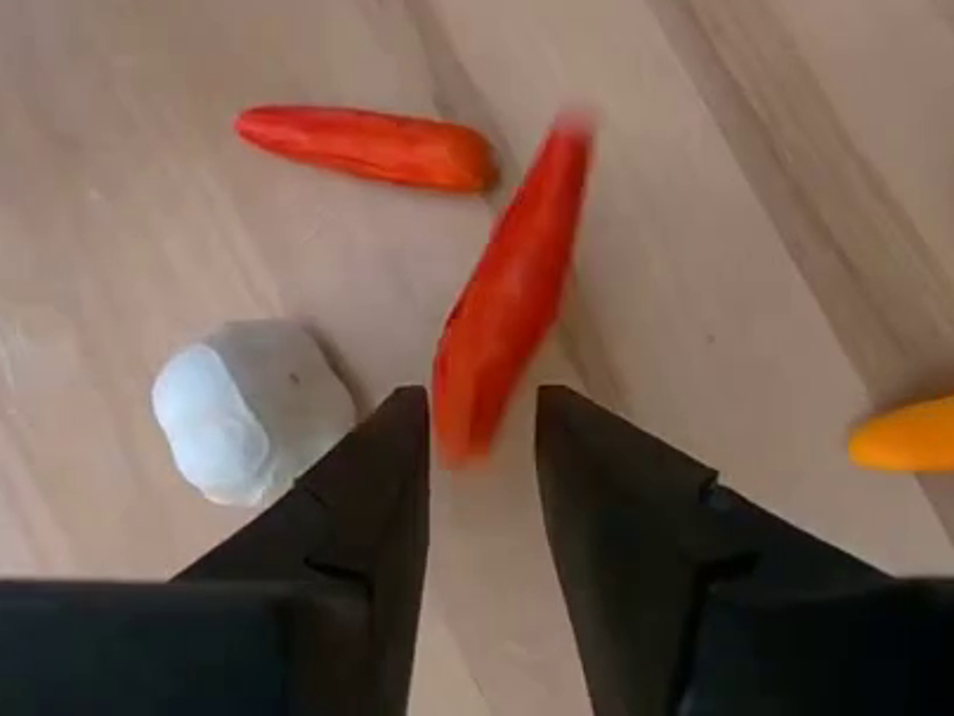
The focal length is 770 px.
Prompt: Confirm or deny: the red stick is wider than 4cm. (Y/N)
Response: N

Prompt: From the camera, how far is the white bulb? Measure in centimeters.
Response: 13.3

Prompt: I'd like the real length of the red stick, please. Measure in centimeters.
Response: 7.0

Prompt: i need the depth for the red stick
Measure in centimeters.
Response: 14.4

